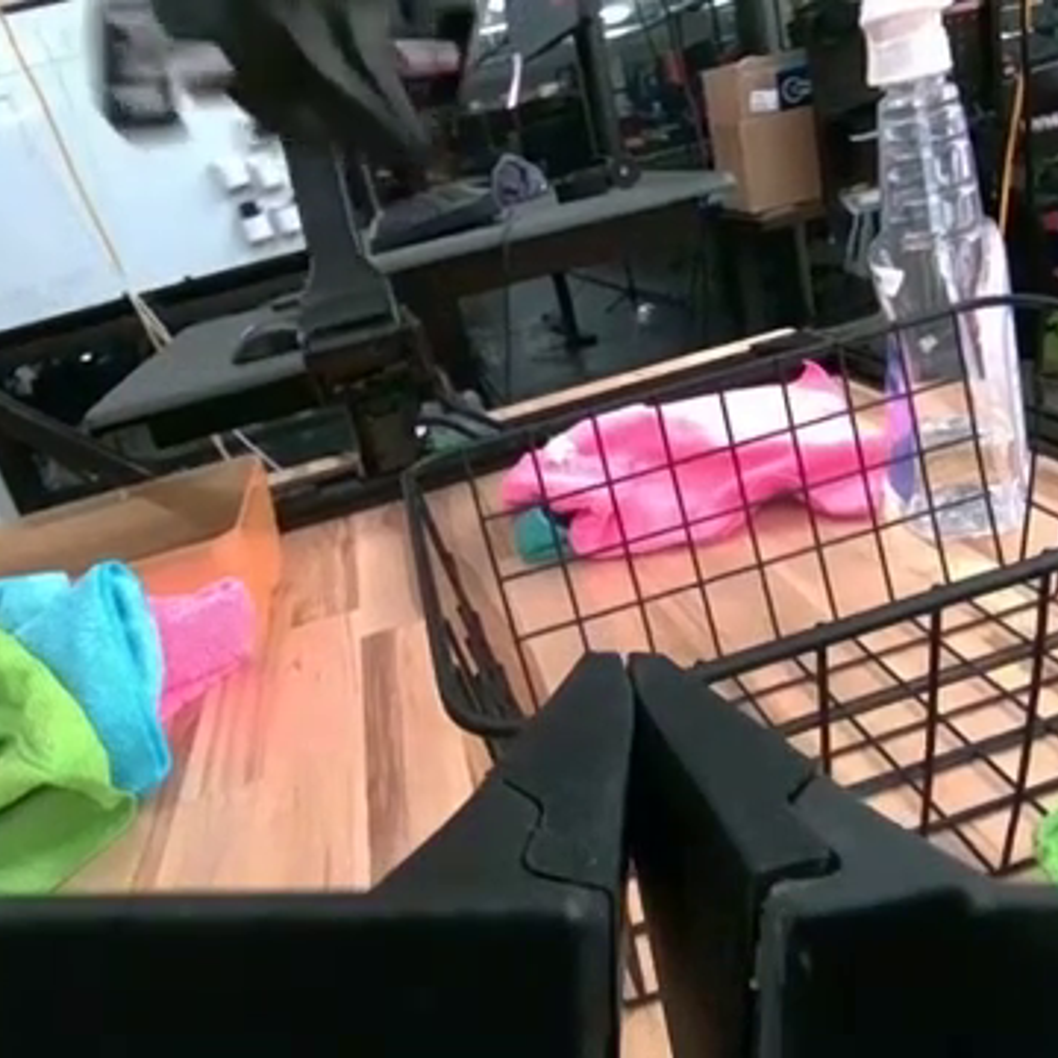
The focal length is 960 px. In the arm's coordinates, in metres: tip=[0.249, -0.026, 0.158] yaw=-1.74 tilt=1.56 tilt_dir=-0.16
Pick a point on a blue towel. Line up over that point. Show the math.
Blue towel: at (77, 621)
Where the gripper would land: below the picture
Gap right in the picture ≈ -0.254 m
Gap up in the picture ≈ 0.301 m
Picture right, in the arm's axes = (cos(yaw), sin(yaw)) = (cos(-1.74), sin(-1.74)) = (-0.168, -0.986)
Picture up, in the arm's axes = (-sin(yaw), cos(yaw)) = (0.986, -0.168)
Move = gap right · picture right + gap up · picture up = -0.254 · (-0.168, -0.986) + 0.301 · (0.986, -0.168) = (0.339, 0.200) m
New position = tip + move = (0.249, -0.026) + (0.339, 0.200) = (0.588, 0.174) m
Length of the move = √(0.339² + 0.200²) = 0.394 m
Lined up to begin with (within 0.02 m)? 0.394 ≥ 0.02, so no
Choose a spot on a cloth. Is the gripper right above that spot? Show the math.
Cloth: at (659, 459)
Where the gripper would land: below the picture
Gap right in the picture ≈ 0.030 m
Gap up in the picture ≈ 0.430 m
Picture right, in the arm's axes = (cos(yaw), sin(yaw)) = (cos(-1.74), sin(-1.74)) = (-0.168, -0.986)
Picture up, in the arm's axes = (-sin(yaw), cos(yaw)) = (0.986, -0.168)
Move = gap right · picture right + gap up · picture up = 0.030 · (-0.168, -0.986) + 0.430 · (0.986, -0.168) = (0.419, -0.102) m
New position = tip + move = (0.249, -0.026) + (0.419, -0.102) = (0.668, -0.128) m
Length of the move = √(0.419² + (-0.102)²) = 0.431 m
Lined up (within 0.02 m)? 0.431 ≥ 0.02, so no
